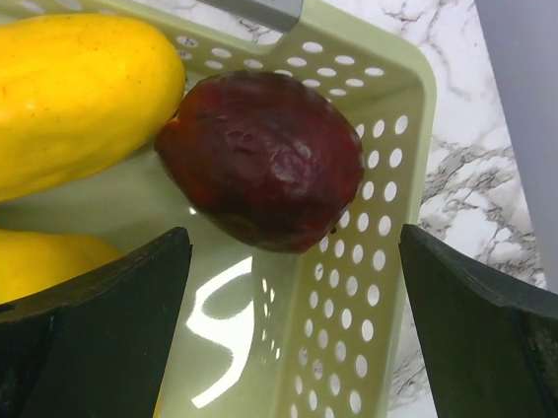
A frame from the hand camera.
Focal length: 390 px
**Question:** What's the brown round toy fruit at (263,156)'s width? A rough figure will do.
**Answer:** About 78 mm across.

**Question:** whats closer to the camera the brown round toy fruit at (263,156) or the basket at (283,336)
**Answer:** It looks like the brown round toy fruit is nearer.

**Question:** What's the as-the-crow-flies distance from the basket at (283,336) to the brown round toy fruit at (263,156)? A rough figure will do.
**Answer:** 124 mm or so.

